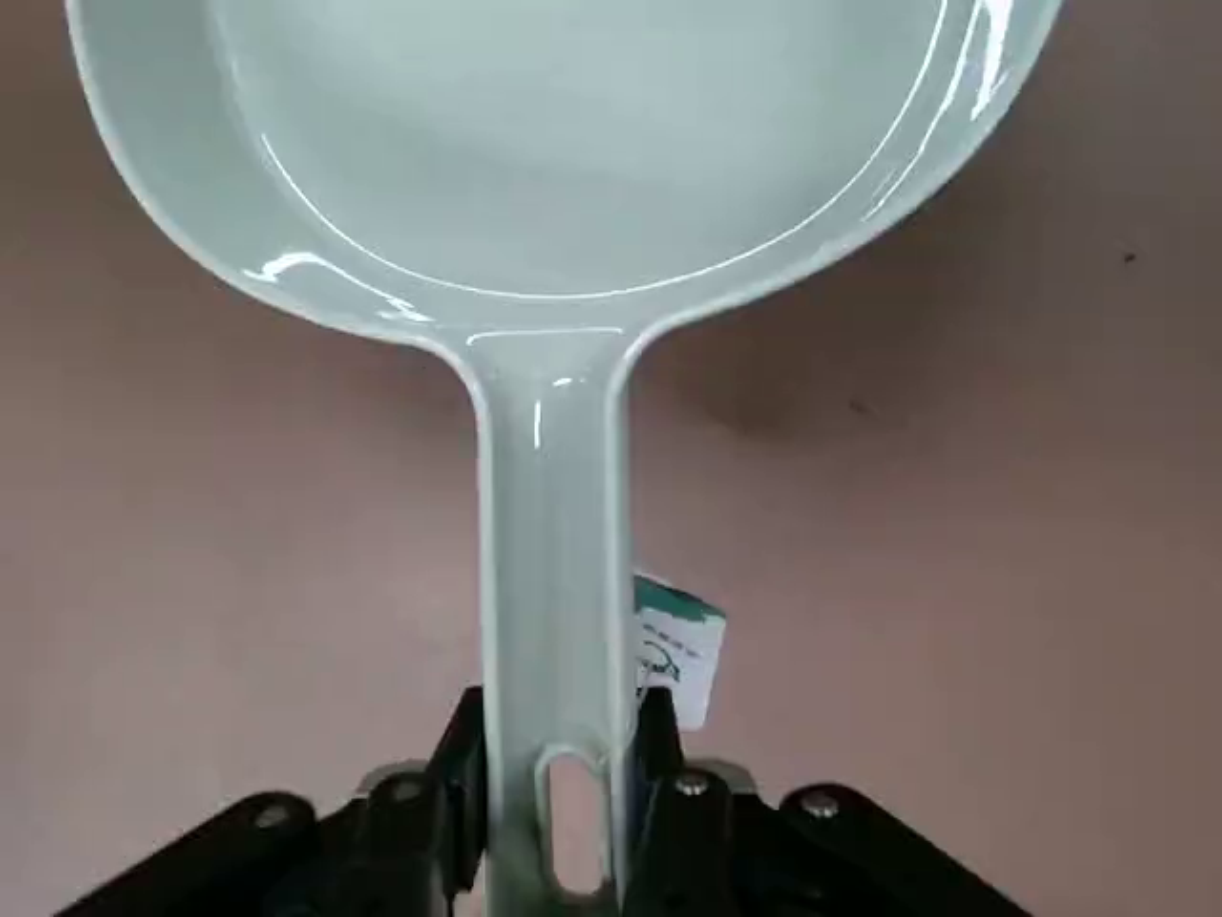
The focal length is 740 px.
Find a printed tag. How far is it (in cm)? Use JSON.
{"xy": [680, 625], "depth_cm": 23.0}
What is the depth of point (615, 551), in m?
0.138
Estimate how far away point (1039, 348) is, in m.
0.255
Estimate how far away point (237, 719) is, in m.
0.332
